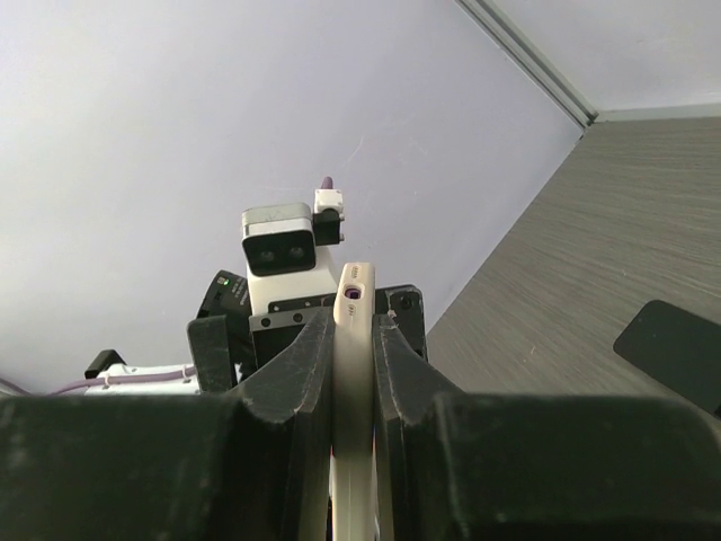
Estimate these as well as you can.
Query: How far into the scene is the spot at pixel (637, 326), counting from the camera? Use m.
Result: 0.462
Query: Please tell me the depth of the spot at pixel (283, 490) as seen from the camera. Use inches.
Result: 2.3
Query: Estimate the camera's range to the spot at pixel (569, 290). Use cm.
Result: 58.4
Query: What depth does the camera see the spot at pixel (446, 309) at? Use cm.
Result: 81.4
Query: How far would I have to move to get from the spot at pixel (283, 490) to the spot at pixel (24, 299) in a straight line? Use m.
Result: 0.896
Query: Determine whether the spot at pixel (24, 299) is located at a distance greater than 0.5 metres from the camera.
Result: Yep
